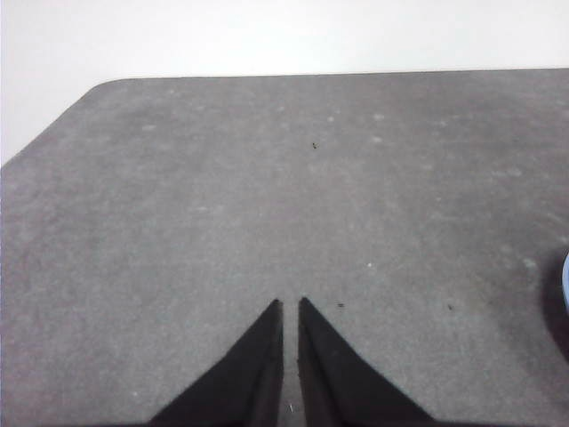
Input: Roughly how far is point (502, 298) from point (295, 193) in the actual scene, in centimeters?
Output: about 19.5cm
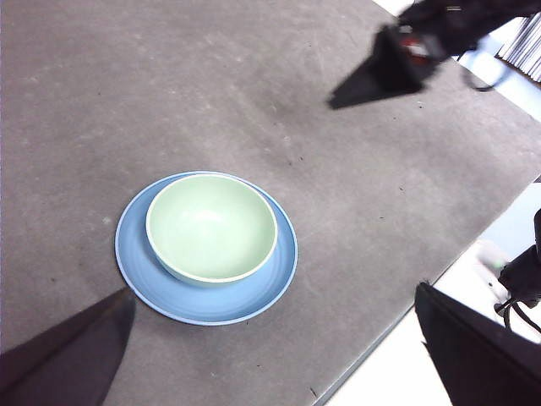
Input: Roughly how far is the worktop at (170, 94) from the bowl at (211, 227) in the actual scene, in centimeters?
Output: about 25.6cm
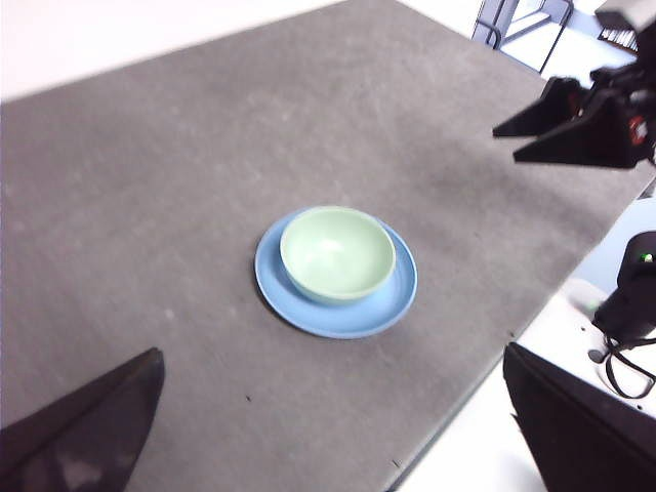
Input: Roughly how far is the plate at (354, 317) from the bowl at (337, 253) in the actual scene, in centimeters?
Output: about 9.3cm
